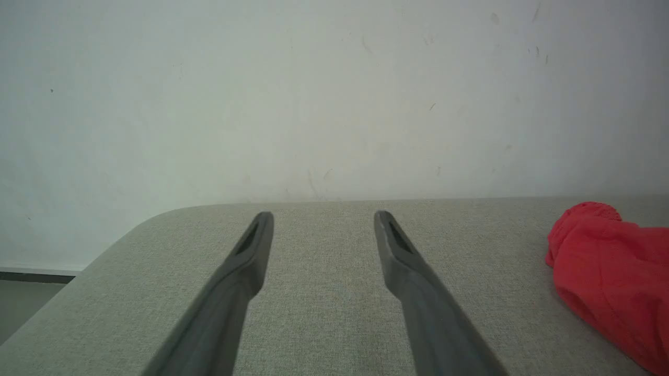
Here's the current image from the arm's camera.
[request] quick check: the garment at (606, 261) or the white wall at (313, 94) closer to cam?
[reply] The garment.
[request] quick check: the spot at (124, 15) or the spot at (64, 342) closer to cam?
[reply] The spot at (64, 342).
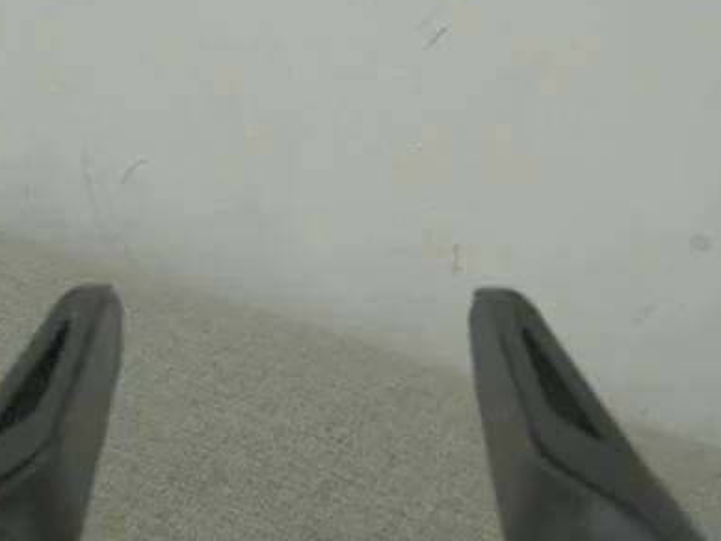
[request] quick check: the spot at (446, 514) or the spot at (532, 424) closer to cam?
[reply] The spot at (532, 424).
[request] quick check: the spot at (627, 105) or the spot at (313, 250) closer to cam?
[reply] The spot at (627, 105).
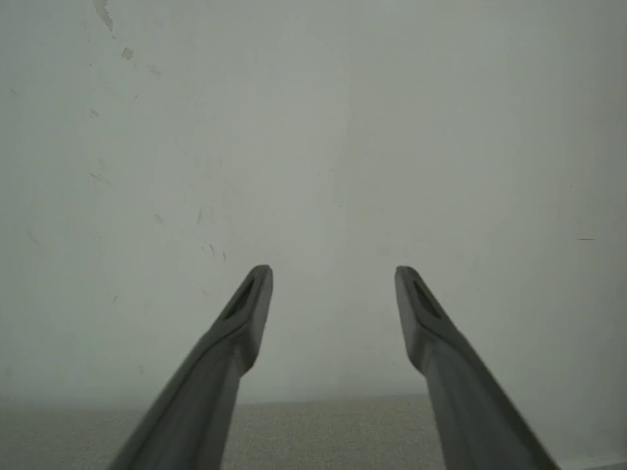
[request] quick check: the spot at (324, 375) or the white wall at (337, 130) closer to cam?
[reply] The white wall at (337, 130).
